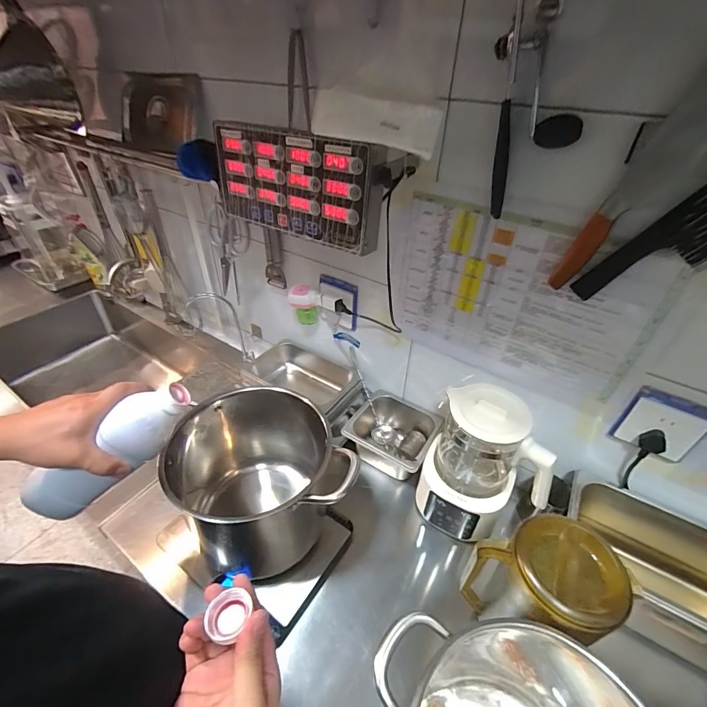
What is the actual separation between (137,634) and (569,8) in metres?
0.688

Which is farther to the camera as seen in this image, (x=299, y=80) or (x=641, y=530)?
(x=641, y=530)

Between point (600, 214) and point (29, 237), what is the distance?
53.86 inches

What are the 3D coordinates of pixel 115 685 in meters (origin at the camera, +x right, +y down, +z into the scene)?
(-0.162, 0.227, 0.253)

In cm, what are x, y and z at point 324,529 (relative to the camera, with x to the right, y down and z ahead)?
(-5.1, 31.2, 65.8)

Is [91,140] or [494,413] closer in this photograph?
[494,413]

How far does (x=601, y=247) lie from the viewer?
1.454ft

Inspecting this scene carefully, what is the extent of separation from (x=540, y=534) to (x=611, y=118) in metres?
0.481

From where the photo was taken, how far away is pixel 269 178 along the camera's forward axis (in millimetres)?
536

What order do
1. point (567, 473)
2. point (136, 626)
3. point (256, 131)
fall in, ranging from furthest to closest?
point (567, 473)
point (256, 131)
point (136, 626)

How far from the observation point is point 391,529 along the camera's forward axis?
0.708m

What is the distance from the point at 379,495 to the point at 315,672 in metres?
0.301

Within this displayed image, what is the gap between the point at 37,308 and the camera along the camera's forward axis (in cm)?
107.2

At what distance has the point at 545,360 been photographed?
0.582 meters

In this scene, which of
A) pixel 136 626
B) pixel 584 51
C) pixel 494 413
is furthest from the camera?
pixel 494 413

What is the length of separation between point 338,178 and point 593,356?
434 mm

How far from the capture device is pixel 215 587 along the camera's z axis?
0.327 m

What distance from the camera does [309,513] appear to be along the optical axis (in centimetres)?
66.4

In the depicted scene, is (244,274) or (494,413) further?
(244,274)

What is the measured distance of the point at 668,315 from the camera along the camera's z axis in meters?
0.453

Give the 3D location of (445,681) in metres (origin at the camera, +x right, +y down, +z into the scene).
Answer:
(0.126, 0.447, 0.506)

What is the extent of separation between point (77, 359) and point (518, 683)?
4.544 feet

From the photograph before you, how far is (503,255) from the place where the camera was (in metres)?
0.532
